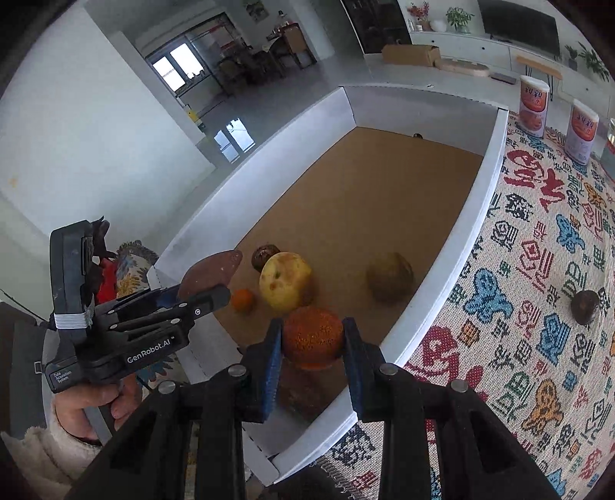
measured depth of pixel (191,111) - 272.0 cm
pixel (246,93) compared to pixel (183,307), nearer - Pixel (183,307)
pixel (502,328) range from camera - 17.8 cm
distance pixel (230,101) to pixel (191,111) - 104.1 cm
